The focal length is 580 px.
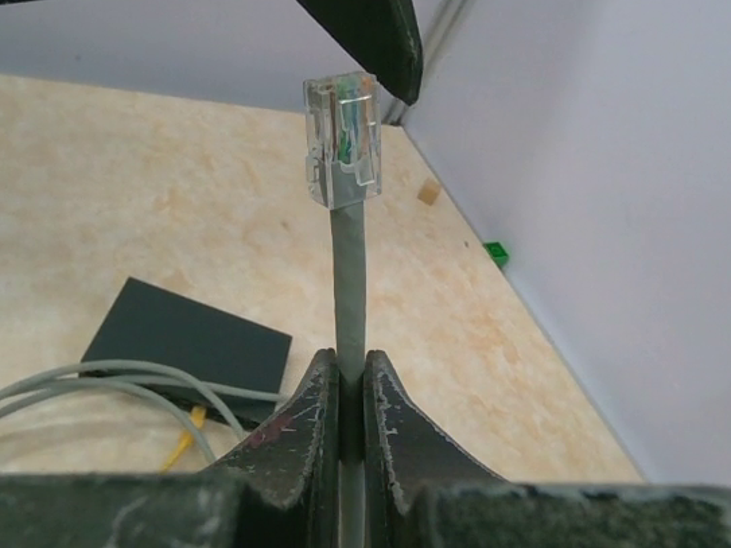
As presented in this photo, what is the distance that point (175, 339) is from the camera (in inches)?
19.66

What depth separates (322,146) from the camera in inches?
3.81

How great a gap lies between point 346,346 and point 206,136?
27.07 inches

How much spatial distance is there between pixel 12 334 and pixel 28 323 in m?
0.02

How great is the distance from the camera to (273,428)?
0.308 ft

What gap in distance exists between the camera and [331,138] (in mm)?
96

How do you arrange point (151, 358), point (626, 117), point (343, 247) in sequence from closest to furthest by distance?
point (343, 247) → point (151, 358) → point (626, 117)

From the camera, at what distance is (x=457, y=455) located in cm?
8.3

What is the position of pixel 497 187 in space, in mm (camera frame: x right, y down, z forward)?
(199, -130, 878)

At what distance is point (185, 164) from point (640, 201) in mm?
549

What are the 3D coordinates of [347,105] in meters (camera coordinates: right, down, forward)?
(-0.003, -0.027, 0.095)

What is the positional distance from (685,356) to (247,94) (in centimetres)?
70.4

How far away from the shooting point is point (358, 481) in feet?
0.43

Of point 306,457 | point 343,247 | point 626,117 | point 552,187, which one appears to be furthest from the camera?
point 552,187

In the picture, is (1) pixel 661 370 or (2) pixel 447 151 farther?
(2) pixel 447 151

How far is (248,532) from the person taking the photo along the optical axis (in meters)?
0.04

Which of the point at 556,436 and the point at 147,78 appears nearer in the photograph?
the point at 556,436

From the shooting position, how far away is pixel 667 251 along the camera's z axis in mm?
674

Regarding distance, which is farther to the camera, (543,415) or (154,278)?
(543,415)

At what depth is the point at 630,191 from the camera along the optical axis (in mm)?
708

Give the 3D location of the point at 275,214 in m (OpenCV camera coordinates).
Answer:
(-0.109, -0.071, 0.708)

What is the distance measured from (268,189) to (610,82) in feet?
1.47

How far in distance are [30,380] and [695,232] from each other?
667 millimetres
